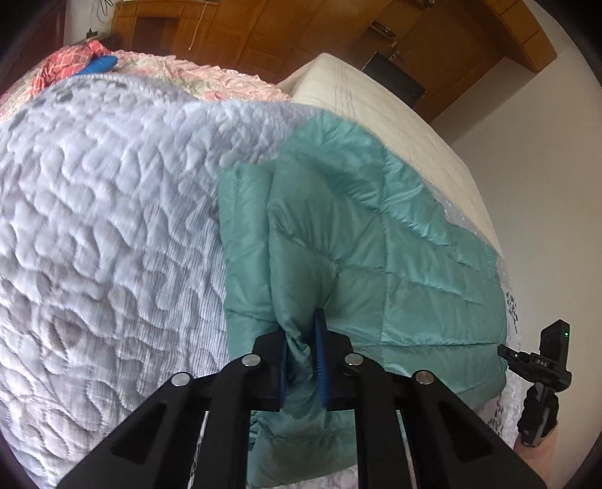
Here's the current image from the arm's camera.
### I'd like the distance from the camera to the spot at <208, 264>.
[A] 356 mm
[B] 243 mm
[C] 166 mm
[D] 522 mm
C

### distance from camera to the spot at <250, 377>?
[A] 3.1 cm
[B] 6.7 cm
B

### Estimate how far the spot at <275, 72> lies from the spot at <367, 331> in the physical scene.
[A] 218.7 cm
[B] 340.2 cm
A

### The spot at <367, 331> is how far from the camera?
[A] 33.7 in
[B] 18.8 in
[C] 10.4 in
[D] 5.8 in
D

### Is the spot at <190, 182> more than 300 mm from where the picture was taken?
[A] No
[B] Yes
A

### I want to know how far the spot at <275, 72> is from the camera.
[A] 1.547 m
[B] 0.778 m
A

